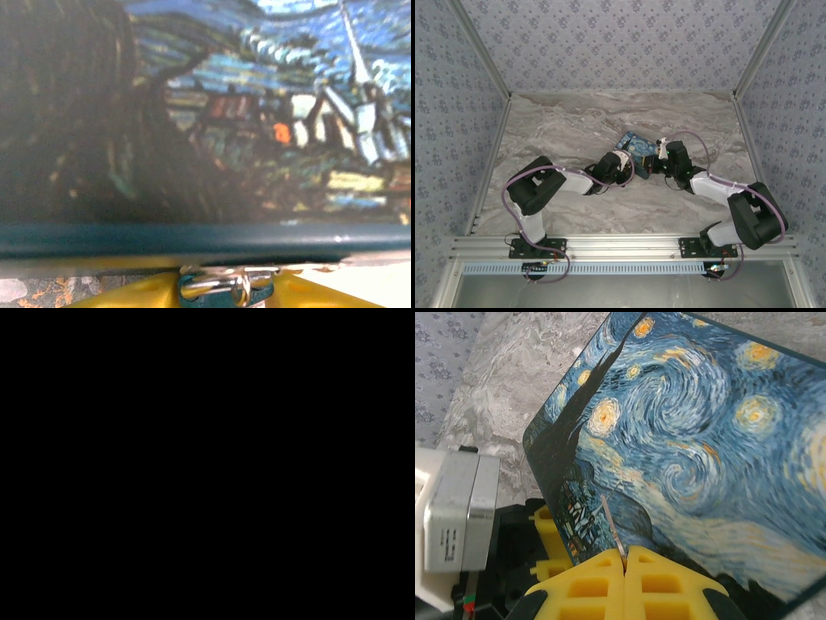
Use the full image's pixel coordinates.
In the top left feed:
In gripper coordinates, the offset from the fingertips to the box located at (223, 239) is 0mm to the right, 36mm up and 23mm back.
